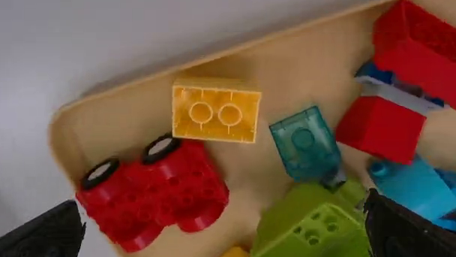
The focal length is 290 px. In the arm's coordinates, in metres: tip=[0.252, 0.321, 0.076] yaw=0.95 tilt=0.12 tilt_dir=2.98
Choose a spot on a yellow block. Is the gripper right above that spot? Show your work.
Yellow block: at (216, 110)
Spot straight below the gripper: (230, 123)
Offset right in the picture ≈ -0.008 m
Offset up in the picture ≈ 0.006 m
Picture right, in the arm's axes = (cos(yaw), sin(yaw)) = (cos(0.95), sin(0.95)) = (0.582, 0.813)
Picture up, in the arm's axes = (-sin(yaw), cos(yaw)) = (-0.813, 0.582)
Move = offset right * picture right + offset up * picture up = -0.008 * (0.582, 0.813) + 0.006 * (-0.813, 0.582) = (-0.010, -0.003) m
New position = tip + move = (0.252, 0.321) + (-0.010, -0.003) = (0.242, 0.318) m
Length of the move = sqrt((-0.010)^2 + (-0.003)^2) = 0.010 m
Lined up (within 0.02 m)? 0.010 < 0.02, so yes
